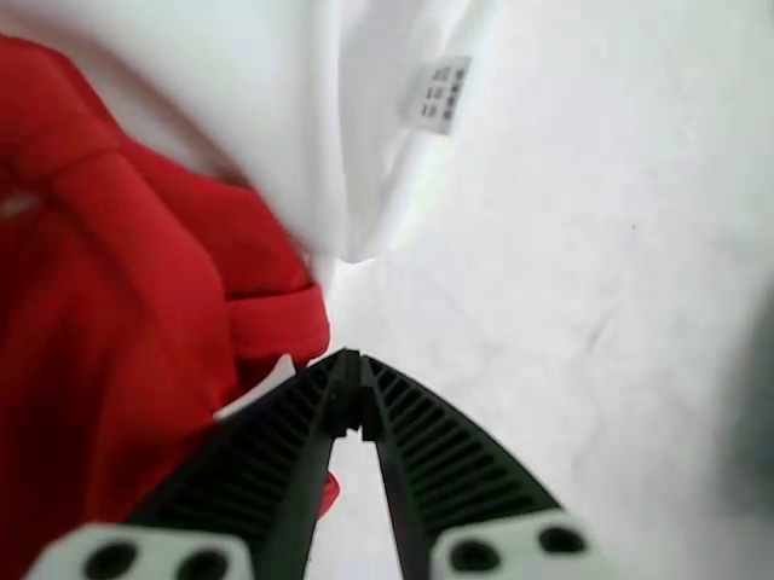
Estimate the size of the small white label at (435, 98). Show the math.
Real span ≈ 1.4 cm
Edges: (426, 129), (449, 57)
Apparent span = sqrt((449 - 426)^2 + (129 - 57)^2) = 76 px
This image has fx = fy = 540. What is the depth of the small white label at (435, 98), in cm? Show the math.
Distance from the camera = focal length * real span / apparent span = 540 * 1.4 / 76 = 9.9 cm
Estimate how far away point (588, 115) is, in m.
0.131
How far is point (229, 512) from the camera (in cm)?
8.1
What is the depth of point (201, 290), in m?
0.094
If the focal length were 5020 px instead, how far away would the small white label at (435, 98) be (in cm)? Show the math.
Distance from the camera = focal length * real span / apparent span = 5020 * 1.4 / 76 = 92.5 cm
